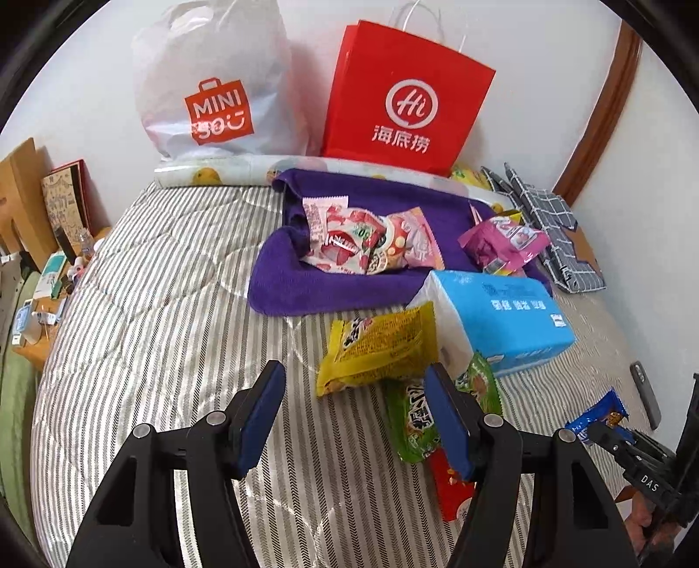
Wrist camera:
If someone blew on the blue tissue pack from the side facing away from the middle of the photo, which way would it drift in the image, right or left? -> Left.
If you had to point to where the blue tissue pack isn't, would you point left or right of centre? -> Left.
